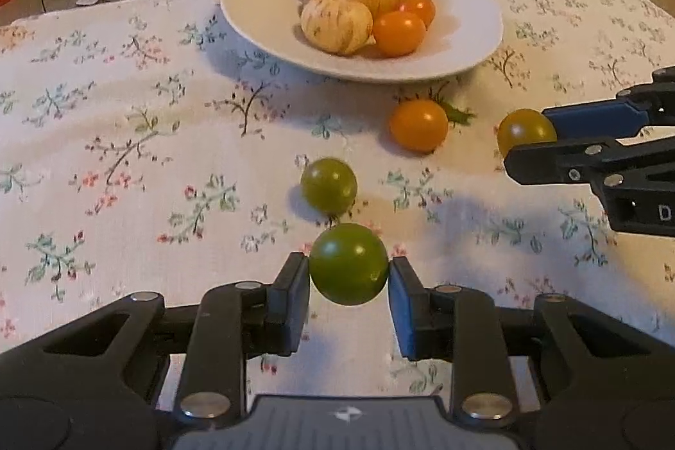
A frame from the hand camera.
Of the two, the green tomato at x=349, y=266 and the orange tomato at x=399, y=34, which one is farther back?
orange tomato
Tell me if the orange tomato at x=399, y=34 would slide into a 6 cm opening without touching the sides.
Yes
